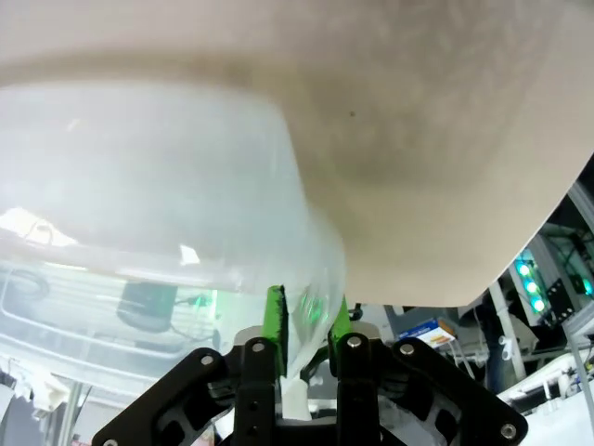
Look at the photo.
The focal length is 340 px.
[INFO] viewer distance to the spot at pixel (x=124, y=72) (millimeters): 139
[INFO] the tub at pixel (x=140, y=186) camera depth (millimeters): 192
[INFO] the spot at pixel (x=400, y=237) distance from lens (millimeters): 231
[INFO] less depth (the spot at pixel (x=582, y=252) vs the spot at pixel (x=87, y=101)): spot at pixel (x=87, y=101)
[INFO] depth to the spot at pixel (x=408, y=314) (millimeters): 1419
